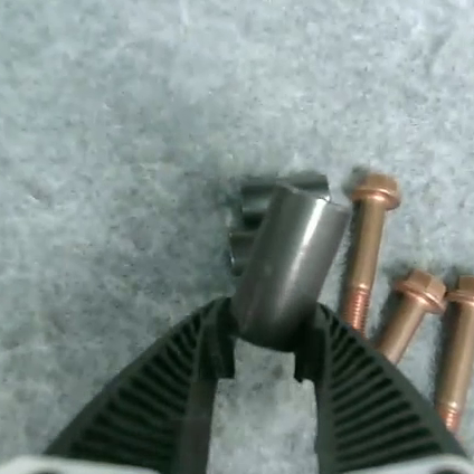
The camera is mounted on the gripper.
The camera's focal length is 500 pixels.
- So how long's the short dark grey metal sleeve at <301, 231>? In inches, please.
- 1.5 inches
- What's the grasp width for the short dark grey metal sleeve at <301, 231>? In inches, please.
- 0.8 inches
